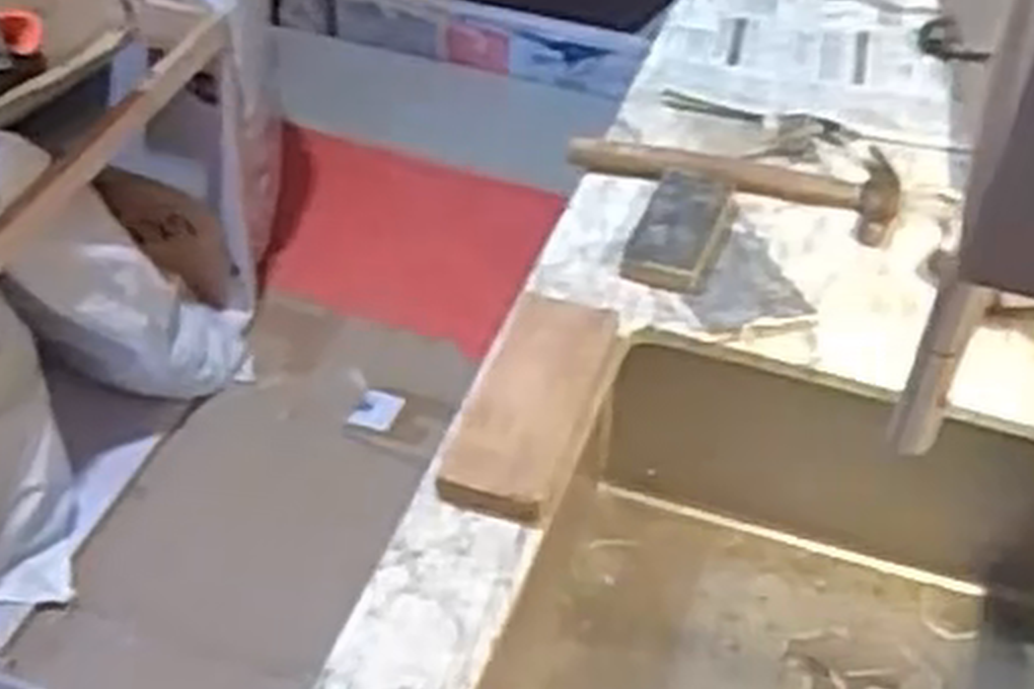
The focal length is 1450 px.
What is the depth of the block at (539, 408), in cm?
111.8
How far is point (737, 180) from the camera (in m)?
1.363
